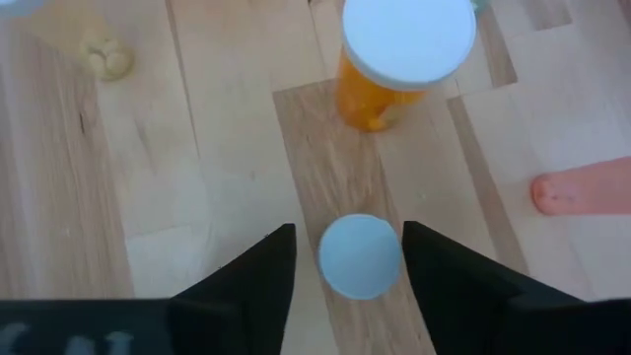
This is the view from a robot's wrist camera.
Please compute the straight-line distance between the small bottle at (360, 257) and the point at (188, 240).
About 0.092 m

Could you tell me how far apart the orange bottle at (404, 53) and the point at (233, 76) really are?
About 0.098 m

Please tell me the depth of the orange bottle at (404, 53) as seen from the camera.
About 0.104 m

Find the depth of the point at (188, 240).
About 0.155 m

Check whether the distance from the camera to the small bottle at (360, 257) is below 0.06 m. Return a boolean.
False

